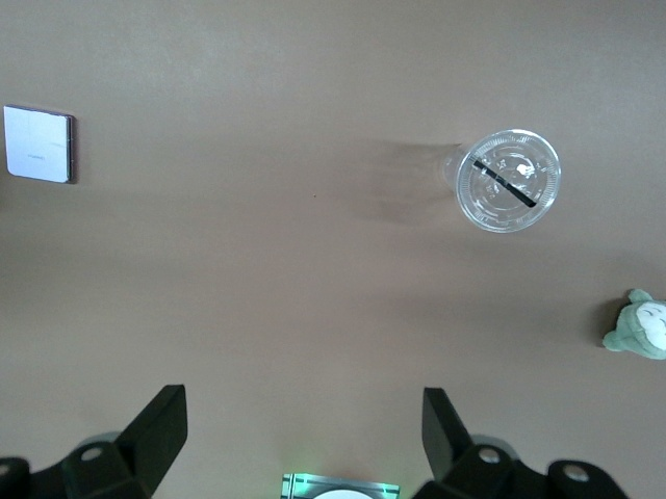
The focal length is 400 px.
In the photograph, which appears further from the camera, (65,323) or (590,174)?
(65,323)

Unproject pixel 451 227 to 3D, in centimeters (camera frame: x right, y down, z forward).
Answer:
(15.5, -3.2, 54.1)

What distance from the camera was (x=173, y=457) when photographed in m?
0.135

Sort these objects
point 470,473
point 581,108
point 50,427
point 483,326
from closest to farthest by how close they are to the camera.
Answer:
point 470,473
point 581,108
point 483,326
point 50,427

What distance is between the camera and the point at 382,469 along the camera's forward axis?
0.663 meters

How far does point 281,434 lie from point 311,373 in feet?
0.409

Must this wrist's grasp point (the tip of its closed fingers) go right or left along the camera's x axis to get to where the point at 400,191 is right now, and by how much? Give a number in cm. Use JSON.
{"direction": "right", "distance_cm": 9.5}

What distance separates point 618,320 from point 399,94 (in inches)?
17.15

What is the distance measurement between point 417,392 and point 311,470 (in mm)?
227

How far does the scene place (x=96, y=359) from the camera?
0.609 m

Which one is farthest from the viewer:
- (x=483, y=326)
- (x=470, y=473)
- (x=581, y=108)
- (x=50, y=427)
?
(x=50, y=427)

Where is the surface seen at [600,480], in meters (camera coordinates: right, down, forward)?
(0.062, 0.054, 0.093)

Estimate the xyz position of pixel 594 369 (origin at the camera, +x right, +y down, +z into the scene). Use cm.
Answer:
(39.0, 17.9, 60.0)

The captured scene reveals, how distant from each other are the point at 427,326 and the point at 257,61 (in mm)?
420

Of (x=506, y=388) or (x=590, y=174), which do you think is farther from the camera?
(x=506, y=388)

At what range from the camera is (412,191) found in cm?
52.8

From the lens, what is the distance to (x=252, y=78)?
49.0cm

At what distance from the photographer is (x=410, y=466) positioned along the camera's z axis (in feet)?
2.165

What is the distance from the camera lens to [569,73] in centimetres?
48.3

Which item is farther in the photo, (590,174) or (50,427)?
(50,427)

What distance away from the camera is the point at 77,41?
480 millimetres

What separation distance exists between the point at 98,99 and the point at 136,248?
19.7 cm

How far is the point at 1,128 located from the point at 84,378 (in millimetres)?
374

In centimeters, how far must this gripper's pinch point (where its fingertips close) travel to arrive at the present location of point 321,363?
45.4

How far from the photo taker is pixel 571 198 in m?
0.526

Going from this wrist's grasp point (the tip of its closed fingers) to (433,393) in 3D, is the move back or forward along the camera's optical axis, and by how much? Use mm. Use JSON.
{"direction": "back", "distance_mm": 18}

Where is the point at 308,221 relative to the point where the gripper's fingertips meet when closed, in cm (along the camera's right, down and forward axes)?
(-2.6, -9.9, 37.8)
